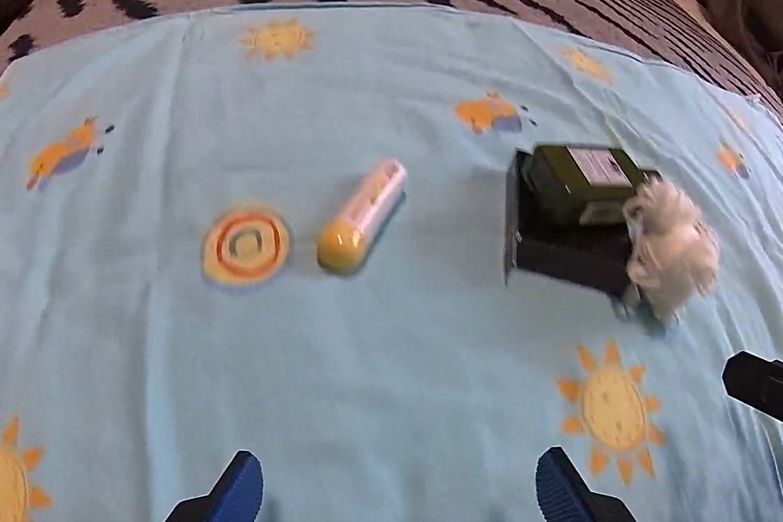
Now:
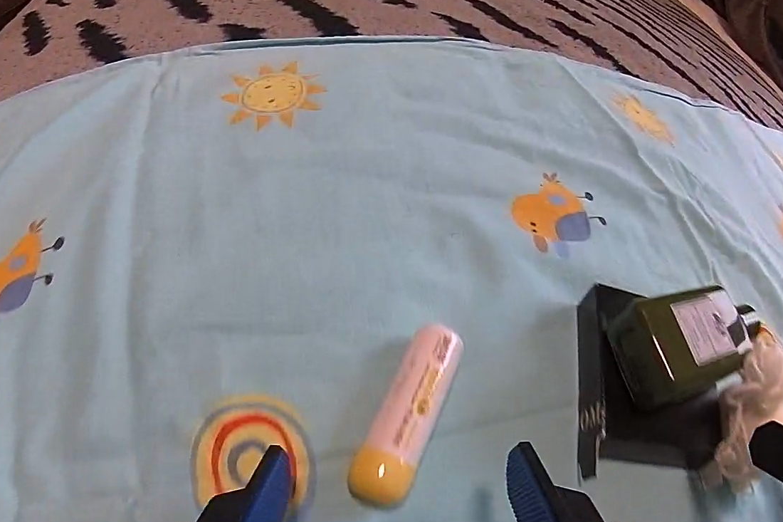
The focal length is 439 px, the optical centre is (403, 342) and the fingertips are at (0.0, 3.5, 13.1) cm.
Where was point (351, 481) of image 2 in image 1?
[319, 250]
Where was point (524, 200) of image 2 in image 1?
[467, 105]
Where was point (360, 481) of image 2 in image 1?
[325, 243]
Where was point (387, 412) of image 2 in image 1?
[348, 203]
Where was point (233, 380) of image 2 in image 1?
[239, 195]
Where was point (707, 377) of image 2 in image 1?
[602, 195]
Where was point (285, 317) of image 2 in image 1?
[280, 161]
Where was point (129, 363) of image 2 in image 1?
[161, 192]
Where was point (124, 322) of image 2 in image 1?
[160, 169]
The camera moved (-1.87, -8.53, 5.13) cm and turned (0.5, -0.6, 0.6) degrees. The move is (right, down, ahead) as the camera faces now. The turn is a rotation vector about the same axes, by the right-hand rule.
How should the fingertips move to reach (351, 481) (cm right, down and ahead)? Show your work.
Same point in image 1: (319, 250)
Lens distortion: small
Without the rotation = (319, 250) rotated by (-0.5, 0.6, -0.6) degrees = (323, 255)
Parallax in y = 255 - 481 = -226 px
Pixels from centre = 255 - 342 = -87 px
Depth = (focal length * move down - pixels from centre * move ahead) / parallax = (439 * (-8.53) - (-87) * 5.13) / (-226) = (-3744.67 - (-446.31)) / (-226) = -3298.36 / (-226) = 14.6 cm
Right of the camera ~ -1.8 cm
Down from the camera ~ 4.8 cm
Offset = (right, down, depth) - fingertips = (-1.8, 4.8, 14.6) - (0.0, 3.5, 13.1) = (-1.8, 1.3, 1.5) cm
If I closed now, would that point be between the fingertips? maybe
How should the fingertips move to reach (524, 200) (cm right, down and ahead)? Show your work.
Same point in image 1: (467, 105)
Lens distortion: too large to triangulate
Depth ~ 21.9 cm
Right of the camera ~ 6.5 cm
Down from the camera ~ -7.6 cm
Offset = (right, down, depth) - fingertips = (6.5, -7.6, 21.9) - (0.0, 3.5, 13.1) = (6.5, -11.1, 8.8) cm
If I closed now, would that point be between the fingertips? no
